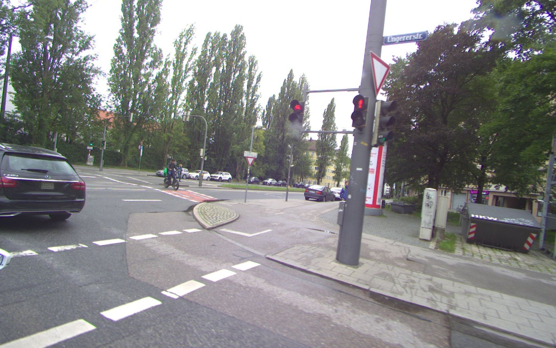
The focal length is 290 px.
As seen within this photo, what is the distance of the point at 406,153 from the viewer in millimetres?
17686

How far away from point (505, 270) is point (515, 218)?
3.17 m

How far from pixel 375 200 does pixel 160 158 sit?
41.5m

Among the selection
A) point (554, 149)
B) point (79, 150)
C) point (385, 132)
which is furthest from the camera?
point (79, 150)

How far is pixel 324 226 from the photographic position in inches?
394

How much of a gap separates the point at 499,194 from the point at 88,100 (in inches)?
2287

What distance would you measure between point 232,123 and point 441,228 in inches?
1903

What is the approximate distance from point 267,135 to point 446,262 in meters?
74.2

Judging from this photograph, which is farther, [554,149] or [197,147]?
[197,147]

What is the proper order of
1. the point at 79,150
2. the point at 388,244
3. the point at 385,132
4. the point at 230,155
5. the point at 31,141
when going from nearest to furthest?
the point at 385,132 → the point at 388,244 → the point at 31,141 → the point at 79,150 → the point at 230,155

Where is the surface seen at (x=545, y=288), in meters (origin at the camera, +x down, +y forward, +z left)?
(2.03, 5.66, -5.27)

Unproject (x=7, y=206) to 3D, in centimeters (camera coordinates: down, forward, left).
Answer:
(37, 447, 425)

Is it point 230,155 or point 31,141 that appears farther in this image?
point 230,155

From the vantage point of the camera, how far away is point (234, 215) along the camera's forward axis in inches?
389

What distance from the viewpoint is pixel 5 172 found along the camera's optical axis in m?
4.55

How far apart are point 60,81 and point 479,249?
133 feet

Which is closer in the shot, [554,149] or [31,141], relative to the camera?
[554,149]

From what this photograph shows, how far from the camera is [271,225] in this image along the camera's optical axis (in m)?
8.93

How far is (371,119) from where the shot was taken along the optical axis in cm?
567

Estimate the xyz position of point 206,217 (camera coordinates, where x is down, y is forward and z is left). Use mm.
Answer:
(1048, 8863, 2260)

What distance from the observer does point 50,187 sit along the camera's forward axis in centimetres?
501

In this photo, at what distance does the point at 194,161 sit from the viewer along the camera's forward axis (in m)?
56.1

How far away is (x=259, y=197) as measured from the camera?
20.0m
